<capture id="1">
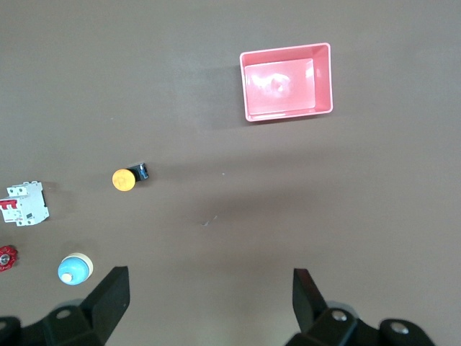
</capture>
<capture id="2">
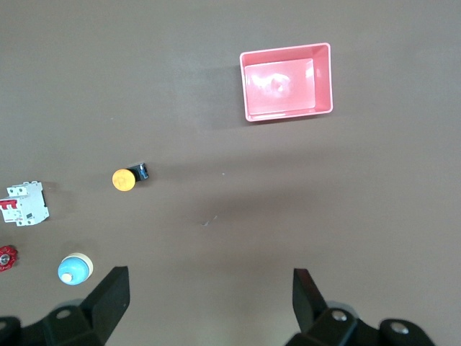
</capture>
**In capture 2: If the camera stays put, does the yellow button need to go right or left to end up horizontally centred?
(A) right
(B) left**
(A) right

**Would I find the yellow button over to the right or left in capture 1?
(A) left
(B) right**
(A) left

